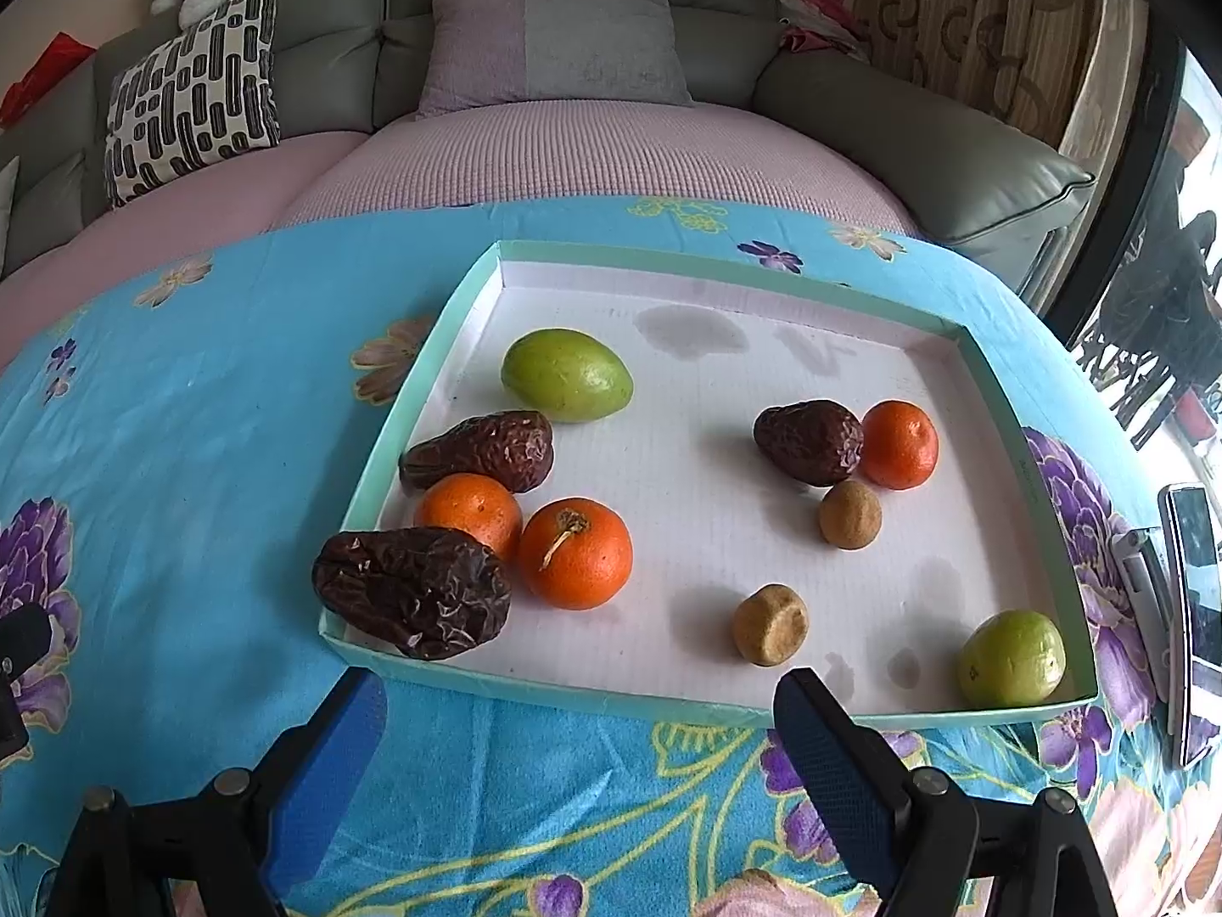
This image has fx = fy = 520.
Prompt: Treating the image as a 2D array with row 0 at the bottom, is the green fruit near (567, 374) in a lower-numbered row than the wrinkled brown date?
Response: No

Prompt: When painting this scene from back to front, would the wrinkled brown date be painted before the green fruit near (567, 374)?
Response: No

